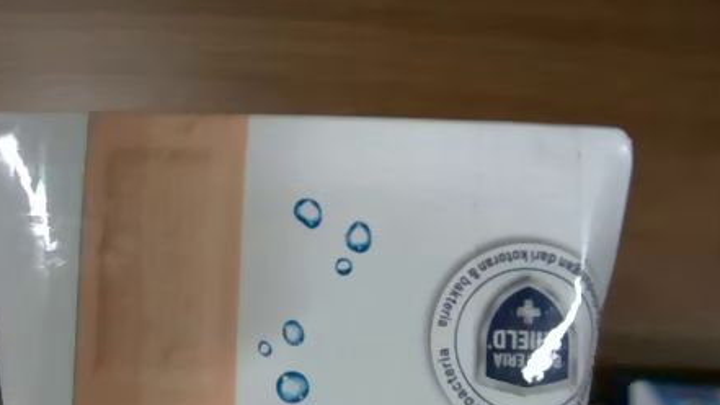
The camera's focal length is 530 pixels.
Which one's nearer, the spot at pixel (626, 379) or the spot at pixel (314, 378)? Answer in a sentence. Comparing how far the spot at pixel (626, 379) and the spot at pixel (314, 378) are from the camera, the nearer is the spot at pixel (314, 378).
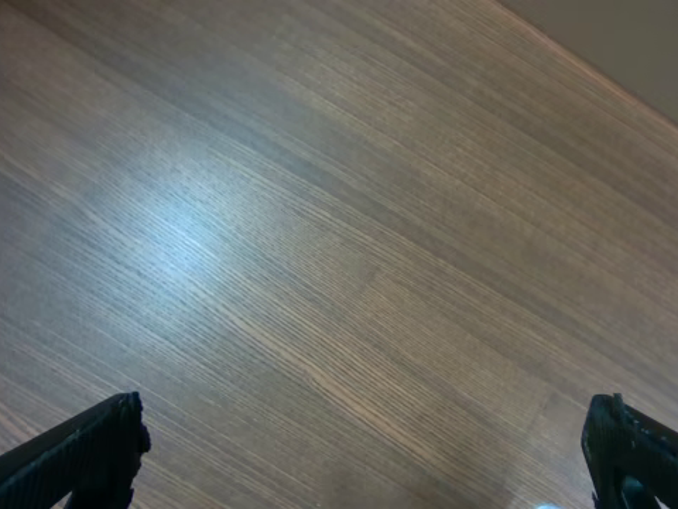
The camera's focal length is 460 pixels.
Which one's nearer, the spot at pixel (263, 142) or the spot at pixel (262, 446)? Answer in a sentence. Comparing how far the spot at pixel (263, 142) and the spot at pixel (262, 446) are from the camera, the nearer is the spot at pixel (262, 446).
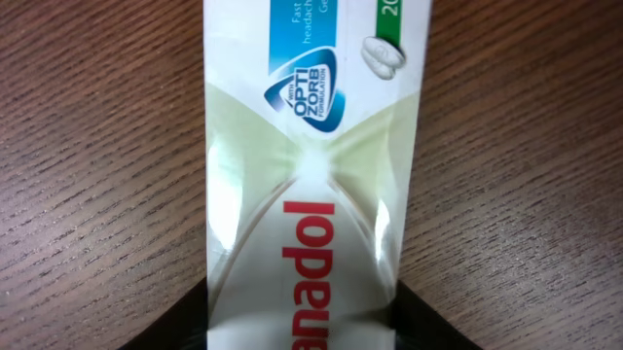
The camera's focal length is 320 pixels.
Which one's nearer, the spot at pixel (228, 193) or the spot at pixel (512, 246)? Answer in a sentence. Comparing how far the spot at pixel (228, 193) and the spot at pixel (512, 246) are from the camera, the nearer is the spot at pixel (228, 193).
